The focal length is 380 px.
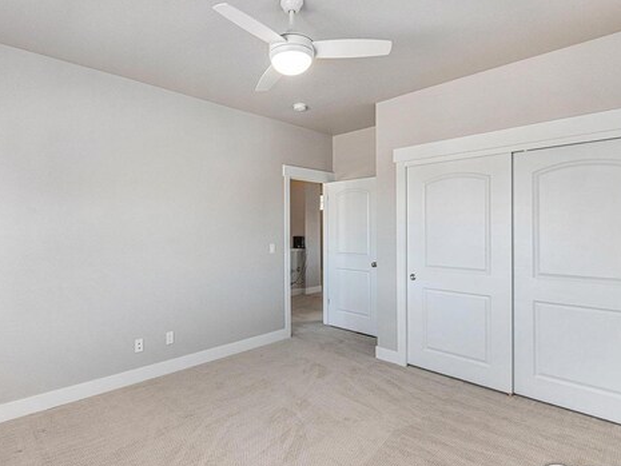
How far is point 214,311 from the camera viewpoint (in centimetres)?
381

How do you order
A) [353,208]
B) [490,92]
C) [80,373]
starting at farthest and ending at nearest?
1. [353,208]
2. [490,92]
3. [80,373]

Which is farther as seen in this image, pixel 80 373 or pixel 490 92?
pixel 490 92

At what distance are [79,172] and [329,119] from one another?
2.77 meters

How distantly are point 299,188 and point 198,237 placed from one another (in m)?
4.99

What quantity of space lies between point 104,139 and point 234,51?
1.29 meters

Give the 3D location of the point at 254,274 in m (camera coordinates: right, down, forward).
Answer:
(-0.65, 0.47, 4.25)

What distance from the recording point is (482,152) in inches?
132

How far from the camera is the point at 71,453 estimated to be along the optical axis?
6.83 ft

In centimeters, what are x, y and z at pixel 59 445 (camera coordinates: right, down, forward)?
(-155, 131, 216)

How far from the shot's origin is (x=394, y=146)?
3.88 metres

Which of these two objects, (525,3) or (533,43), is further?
(533,43)

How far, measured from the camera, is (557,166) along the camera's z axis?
303 cm

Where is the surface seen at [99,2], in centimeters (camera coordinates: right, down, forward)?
(-121, -131, 210)

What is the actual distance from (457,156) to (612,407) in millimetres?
2120

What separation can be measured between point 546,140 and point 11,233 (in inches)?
155

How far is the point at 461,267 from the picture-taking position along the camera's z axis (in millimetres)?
3481

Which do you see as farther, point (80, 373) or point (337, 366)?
point (337, 366)

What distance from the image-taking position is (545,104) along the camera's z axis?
3.07 metres

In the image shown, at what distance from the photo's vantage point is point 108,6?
2146mm

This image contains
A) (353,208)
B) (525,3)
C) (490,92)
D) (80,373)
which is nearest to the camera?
(525,3)

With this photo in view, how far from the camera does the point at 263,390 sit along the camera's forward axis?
308 centimetres

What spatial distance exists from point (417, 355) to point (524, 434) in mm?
1224
